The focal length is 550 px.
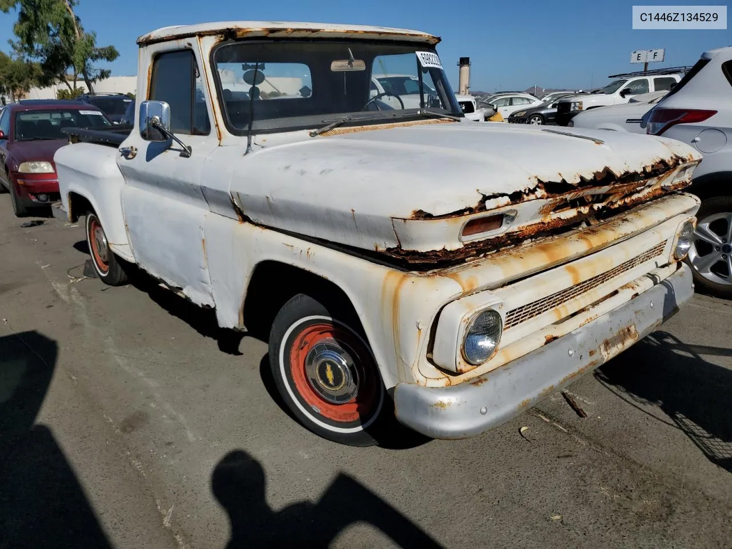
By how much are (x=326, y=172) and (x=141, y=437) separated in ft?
5.87

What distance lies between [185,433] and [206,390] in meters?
0.46

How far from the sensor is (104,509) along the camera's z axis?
245cm

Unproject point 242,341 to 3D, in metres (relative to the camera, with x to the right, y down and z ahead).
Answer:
(-0.91, 0.50, 4.06)

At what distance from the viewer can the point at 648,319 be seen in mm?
2715

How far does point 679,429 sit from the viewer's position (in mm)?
2846

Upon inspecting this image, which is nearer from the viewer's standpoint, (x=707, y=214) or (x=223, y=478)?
(x=223, y=478)

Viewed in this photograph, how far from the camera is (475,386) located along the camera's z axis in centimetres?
206

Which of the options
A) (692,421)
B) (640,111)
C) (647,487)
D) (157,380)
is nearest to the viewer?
(647,487)

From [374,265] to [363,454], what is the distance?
43.5 inches

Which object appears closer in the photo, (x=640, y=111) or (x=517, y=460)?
(x=517, y=460)

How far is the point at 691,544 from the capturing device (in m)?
2.13

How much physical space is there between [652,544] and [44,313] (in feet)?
15.5

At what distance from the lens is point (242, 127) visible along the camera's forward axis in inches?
118

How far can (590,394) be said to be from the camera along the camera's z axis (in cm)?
319

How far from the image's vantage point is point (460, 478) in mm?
2564

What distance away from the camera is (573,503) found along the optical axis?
2.38 meters

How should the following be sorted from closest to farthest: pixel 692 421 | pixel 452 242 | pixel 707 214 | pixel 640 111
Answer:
1. pixel 452 242
2. pixel 692 421
3. pixel 707 214
4. pixel 640 111

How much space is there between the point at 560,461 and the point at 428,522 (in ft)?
2.52

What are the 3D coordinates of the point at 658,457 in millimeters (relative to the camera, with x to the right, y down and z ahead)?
(1401, 878, 2633)

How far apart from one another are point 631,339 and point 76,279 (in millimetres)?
5141

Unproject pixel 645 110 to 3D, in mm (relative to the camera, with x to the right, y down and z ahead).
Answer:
(3418, -2005, 6727)

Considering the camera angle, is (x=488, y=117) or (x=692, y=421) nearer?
(x=692, y=421)
